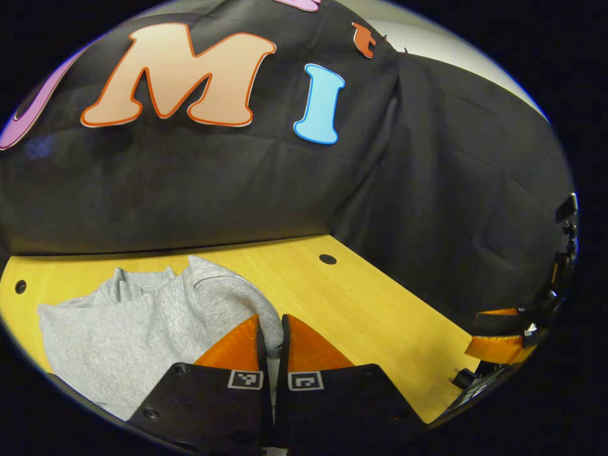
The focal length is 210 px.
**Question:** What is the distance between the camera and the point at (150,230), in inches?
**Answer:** It's 13 inches away.

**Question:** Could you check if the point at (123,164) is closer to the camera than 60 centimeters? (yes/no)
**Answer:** yes

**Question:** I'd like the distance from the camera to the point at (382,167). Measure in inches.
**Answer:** Looks like 28 inches.

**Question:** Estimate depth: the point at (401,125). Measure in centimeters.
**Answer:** Looks like 63 centimeters.

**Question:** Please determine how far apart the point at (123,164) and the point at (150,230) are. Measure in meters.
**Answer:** They're about 0.17 meters apart.

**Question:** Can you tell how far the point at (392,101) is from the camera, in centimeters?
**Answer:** It's about 60 centimeters away.

